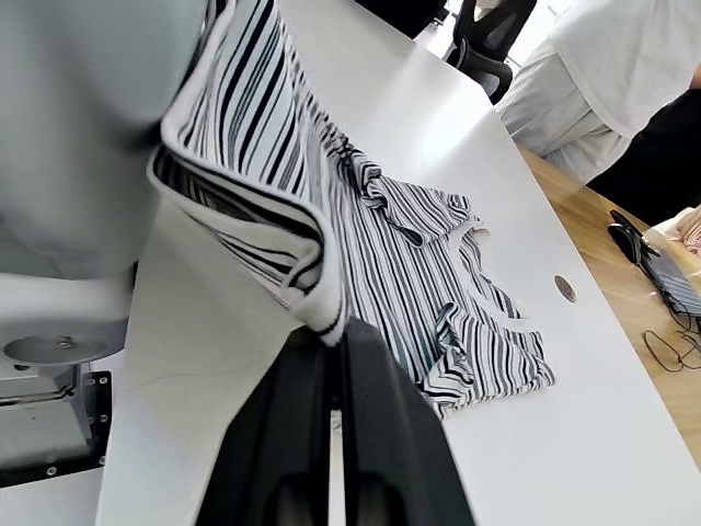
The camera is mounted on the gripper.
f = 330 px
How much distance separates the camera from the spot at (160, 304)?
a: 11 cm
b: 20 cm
b
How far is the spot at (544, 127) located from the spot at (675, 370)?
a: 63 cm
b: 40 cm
a
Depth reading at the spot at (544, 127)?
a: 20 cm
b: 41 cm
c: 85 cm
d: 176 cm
c
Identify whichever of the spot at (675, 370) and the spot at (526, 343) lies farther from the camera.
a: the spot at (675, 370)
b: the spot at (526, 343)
a
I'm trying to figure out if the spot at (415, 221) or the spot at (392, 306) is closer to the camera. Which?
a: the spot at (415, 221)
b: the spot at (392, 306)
b
